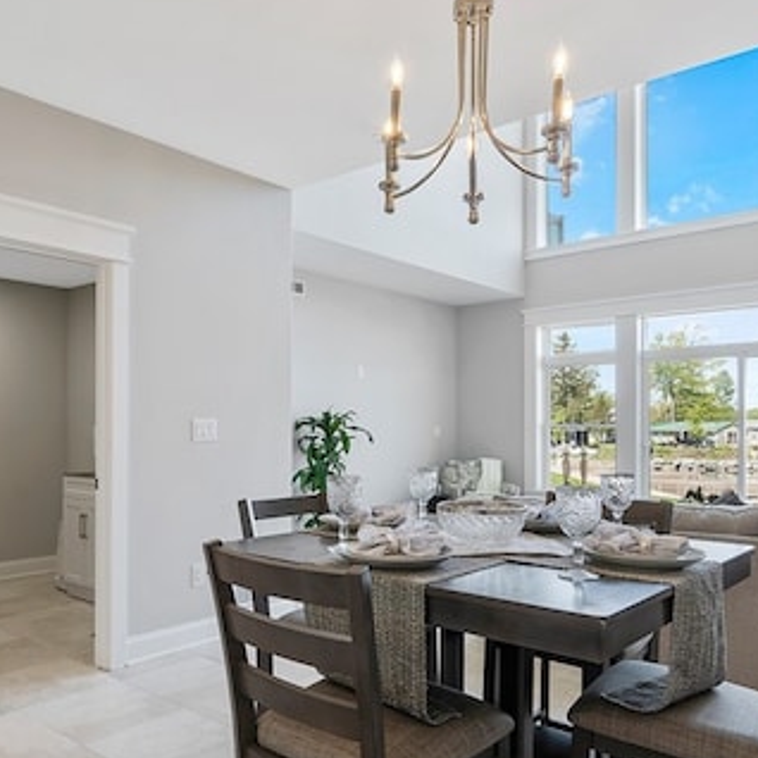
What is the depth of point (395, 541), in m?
1.773
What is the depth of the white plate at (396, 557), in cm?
168.5
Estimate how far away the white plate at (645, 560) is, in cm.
162.3
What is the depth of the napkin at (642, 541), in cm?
170.6
